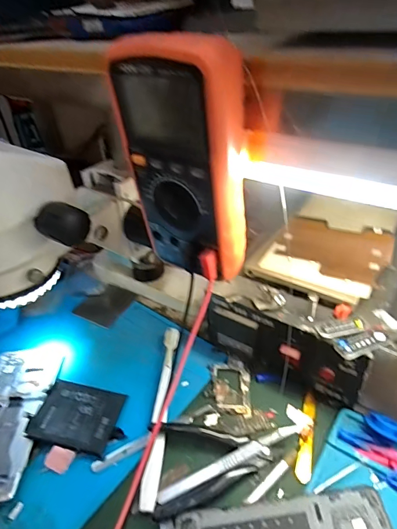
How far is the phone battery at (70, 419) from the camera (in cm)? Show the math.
Edge pixels: (38, 409), (114, 429)
True size across the line of sight ≈ 7.6 cm
Size in pixels = √((114 − 38)² + (429 − 409)²) = 79 px
Focal length ≈ 380 px
Depth = focal length × true size / size in pixels = 380 × 7.6 / 79 = 36.6 cm
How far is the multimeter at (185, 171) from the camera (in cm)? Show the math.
Edge pixels: (179, 33), (180, 268)
True size across the line of sight ≈ 17.5 cm
Size in pixels = √((180 − 179)² + (268 − 33)²) = 235 px
Depth = focal length × true size / size in pixels = 380 × 17.5 / 235 = 28.3 cm
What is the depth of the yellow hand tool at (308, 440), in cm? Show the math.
Edge pixels: (312, 395), (301, 483)
True size across the line of sight ≈ 8.2 cm
Size in pixels = √((312 − 301)² + (483 − 395)²) = 89 px
Depth = focal length × true size / size in pixels = 380 × 8.2 / 89 = 35.0 cm
